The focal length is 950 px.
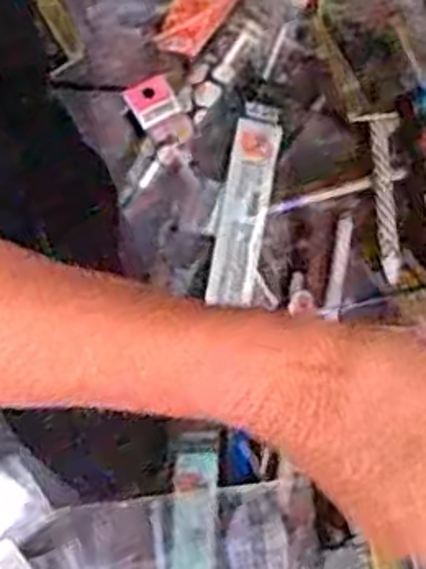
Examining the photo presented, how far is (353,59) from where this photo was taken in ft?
1.75

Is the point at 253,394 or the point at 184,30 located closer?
the point at 253,394

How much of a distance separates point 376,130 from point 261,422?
0.29m

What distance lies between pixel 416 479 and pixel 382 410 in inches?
0.94

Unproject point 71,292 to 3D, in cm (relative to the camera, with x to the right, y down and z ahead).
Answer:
(-4.1, 0.2, 28.9)

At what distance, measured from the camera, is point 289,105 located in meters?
0.55

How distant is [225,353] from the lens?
28.3cm

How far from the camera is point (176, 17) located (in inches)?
22.06

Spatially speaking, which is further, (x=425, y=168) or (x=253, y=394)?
(x=425, y=168)

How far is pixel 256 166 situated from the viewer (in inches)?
20.79

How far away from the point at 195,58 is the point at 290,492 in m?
0.25

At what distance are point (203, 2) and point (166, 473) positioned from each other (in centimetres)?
27.0

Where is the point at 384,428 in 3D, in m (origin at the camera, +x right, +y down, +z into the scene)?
(0.050, 0.042, 0.274)

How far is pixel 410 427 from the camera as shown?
0.896 feet

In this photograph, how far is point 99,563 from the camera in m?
0.50

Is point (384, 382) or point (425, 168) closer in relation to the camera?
point (384, 382)

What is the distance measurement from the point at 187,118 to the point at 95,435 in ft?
0.60

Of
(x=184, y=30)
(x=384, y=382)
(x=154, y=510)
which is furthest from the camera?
(x=184, y=30)

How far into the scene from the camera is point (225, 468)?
50.7 centimetres

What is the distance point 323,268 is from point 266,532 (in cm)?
14.5

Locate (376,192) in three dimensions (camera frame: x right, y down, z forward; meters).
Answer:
(0.090, -0.051, 0.523)

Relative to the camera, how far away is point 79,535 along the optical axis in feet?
1.65

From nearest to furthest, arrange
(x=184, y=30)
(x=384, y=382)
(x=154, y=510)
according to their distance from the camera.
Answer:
(x=384, y=382), (x=154, y=510), (x=184, y=30)
